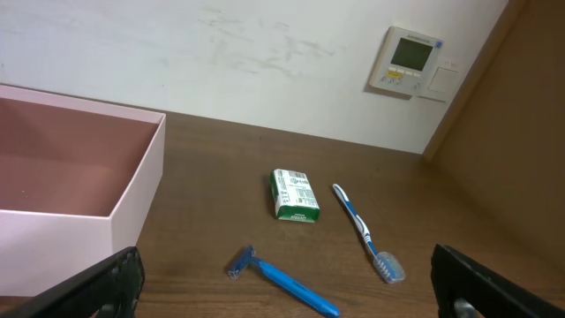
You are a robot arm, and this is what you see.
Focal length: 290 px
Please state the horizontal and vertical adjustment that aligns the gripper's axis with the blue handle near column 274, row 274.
0.007m to the left, then 0.155m down
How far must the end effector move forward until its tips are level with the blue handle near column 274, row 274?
0.141m
